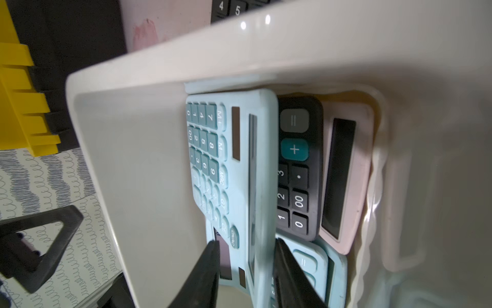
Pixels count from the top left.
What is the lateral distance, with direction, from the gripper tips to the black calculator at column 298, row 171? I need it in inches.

Right: 1.8 inches

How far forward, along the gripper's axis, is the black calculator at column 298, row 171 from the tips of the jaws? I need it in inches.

Around 2.4 inches

